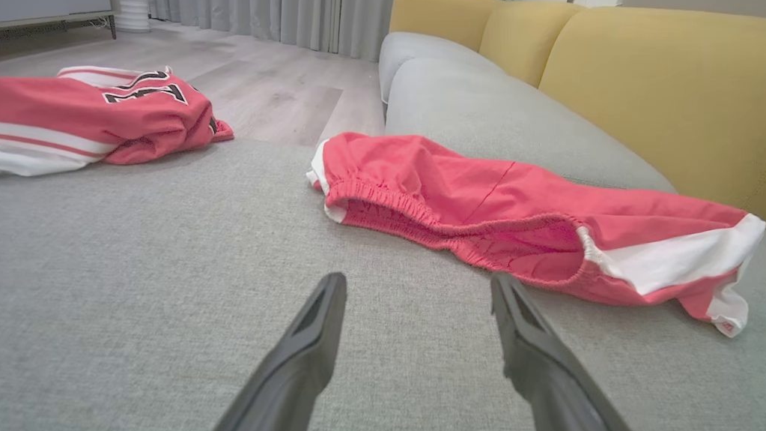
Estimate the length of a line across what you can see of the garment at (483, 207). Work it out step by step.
Real size ≈ 32.9 cm
Endpoints: (311, 163), (741, 274)
Size in the image = √((741 − 311)² + (274 − 163)²) = 444 px
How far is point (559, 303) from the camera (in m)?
0.24
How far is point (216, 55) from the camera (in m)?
2.37
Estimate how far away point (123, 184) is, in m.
0.27
